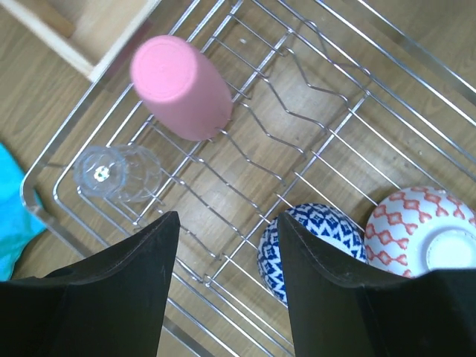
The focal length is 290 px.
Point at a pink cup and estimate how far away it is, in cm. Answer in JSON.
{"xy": [179, 85], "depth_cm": 21.5}
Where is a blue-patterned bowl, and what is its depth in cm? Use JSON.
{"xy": [321, 219], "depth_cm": 28.4}
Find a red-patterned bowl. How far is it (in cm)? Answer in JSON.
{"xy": [420, 230], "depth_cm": 26.6}
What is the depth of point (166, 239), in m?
0.124
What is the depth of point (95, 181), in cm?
26.3
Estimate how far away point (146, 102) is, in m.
0.226
